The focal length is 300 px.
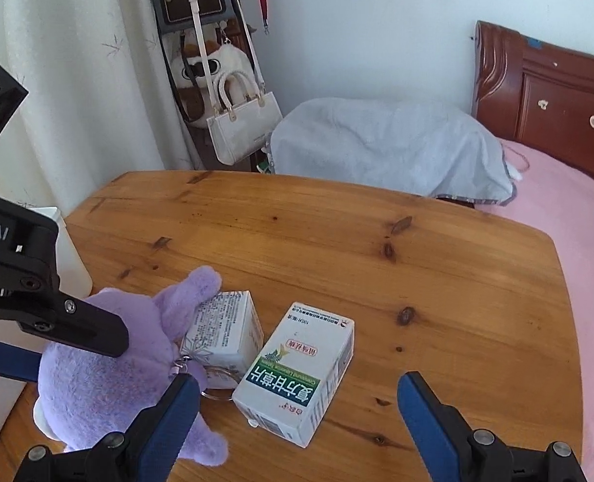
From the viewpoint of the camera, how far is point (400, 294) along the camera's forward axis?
19.0cm

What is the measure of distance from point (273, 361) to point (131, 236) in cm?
24.9

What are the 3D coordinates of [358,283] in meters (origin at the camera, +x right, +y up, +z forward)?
(0.042, -0.029, 0.201)

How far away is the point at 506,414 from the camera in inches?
4.42

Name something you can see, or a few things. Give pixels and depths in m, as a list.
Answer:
- green-labelled box (295, 375): 0.118 m

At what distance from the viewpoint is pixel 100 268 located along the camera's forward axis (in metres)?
0.257

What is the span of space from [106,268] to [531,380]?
36.0 centimetres

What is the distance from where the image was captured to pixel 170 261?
0.812 feet

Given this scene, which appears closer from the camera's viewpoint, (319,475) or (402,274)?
(319,475)

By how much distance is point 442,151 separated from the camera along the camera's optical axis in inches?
21.41

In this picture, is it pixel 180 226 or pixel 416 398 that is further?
pixel 180 226

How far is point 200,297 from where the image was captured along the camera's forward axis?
5.65 inches

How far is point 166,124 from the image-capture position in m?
0.646

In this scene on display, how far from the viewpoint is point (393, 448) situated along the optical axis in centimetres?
11.2

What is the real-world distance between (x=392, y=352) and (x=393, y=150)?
1.746 feet

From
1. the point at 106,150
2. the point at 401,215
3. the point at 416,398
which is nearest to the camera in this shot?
the point at 416,398

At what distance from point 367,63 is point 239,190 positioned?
78.2 centimetres

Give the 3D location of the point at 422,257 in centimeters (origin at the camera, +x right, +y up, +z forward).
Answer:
(9.6, -1.0, 21.7)
